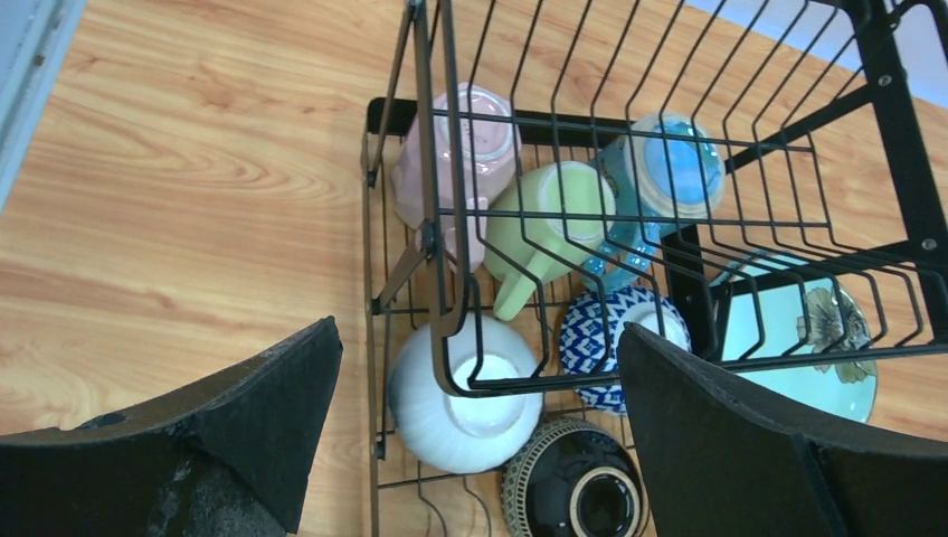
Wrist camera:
<question>Is the pixel column number of the blue-patterned bowl at pixel <633, 304> higher than that of the image's centre column?</question>
<answer>yes</answer>
<question>Is a small leftward camera yaw a good way to centre the blue mug at pixel <636, 156>?</question>
<answer>no</answer>
